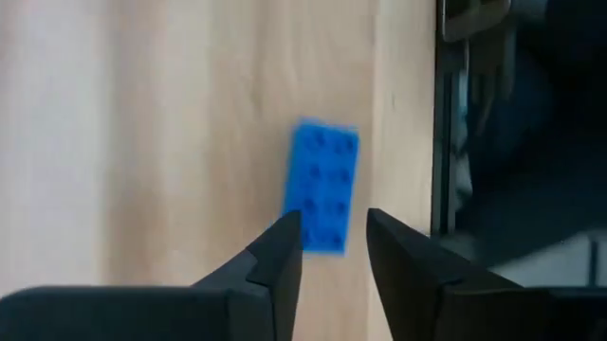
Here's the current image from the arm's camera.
The distance of the point at (133, 305) from the blue block at (322, 186) is about 11.9 cm.
The distance of the point at (262, 54) from the point at (47, 41) is about 10.0 cm.
The distance of the point at (93, 51) from the point at (115, 94) is about 2.2 cm.
The distance of the point at (131, 246) from the point at (215, 201) is about 4.6 cm.
In this photo, of the point at (262, 54) and the point at (133, 305), the one closer to the camera is the point at (133, 305).
The blue block at (322, 186) lies at roughly 15.0 cm from the camera.
The camera depth at the point at (131, 246) is 15.2 cm.
